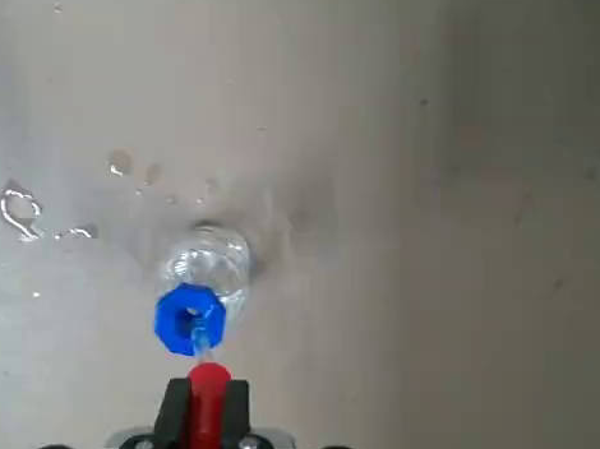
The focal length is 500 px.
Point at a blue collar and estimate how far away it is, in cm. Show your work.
Position in the image: (189, 315)
Edge pixels: (186, 356), (193, 285)
Size in pixels = √((193 − 186)² + (356 − 285)²) = 71 px
Real size ≈ 3.6 cm
Distance from the camera = focal length × real size ÷ size in pixels = 500 × 3.6 ÷ 71 = 25.4 cm
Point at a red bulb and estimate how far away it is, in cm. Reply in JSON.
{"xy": [202, 413], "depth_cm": 13.9}
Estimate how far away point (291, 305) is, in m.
0.345
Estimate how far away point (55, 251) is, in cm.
34.7
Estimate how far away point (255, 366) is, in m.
0.357
